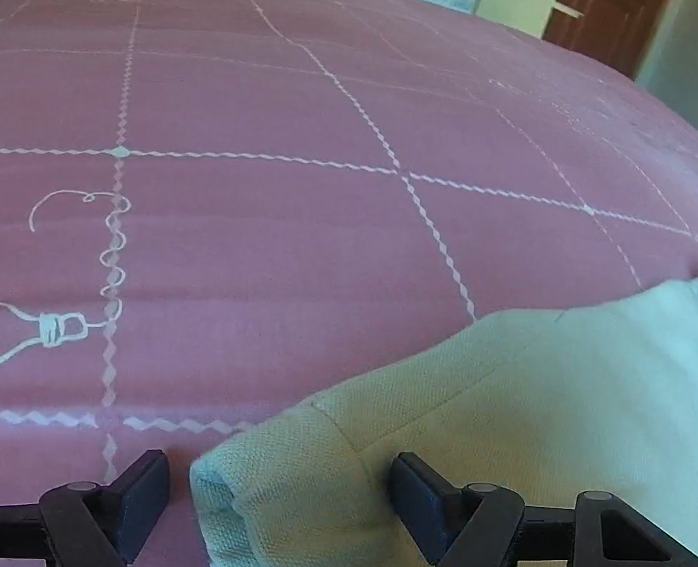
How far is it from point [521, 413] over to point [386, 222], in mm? The segment joining point [521, 413] and point [386, 222] has a length of 121 mm.
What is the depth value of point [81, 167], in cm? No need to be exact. Point [81, 167] lies at roughly 23 cm from the camera.
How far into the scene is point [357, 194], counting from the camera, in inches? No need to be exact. The distance between the lens and point [357, 194] is 11 in.
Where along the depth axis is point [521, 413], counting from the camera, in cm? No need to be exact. The range from the camera to point [521, 413] is 17 cm.
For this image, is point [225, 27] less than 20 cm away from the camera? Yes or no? no
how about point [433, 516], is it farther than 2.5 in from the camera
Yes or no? yes
